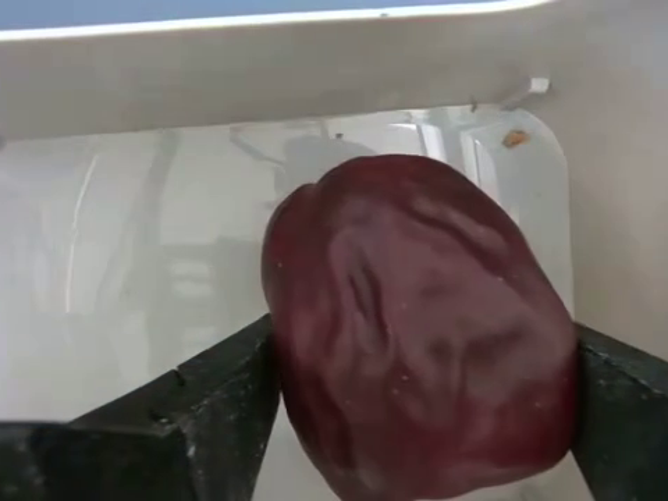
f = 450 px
distance camera to point (247, 291) (m): 0.132
point (522, 60) compared to point (183, 319), nearer: point (522, 60)
point (355, 121) z-depth (m): 0.129
sensor-to-dark red fruit near (419, 334) distance (m): 0.079
depth reading for point (363, 84) (m): 0.104
point (501, 205) z distance from camera (m): 0.132
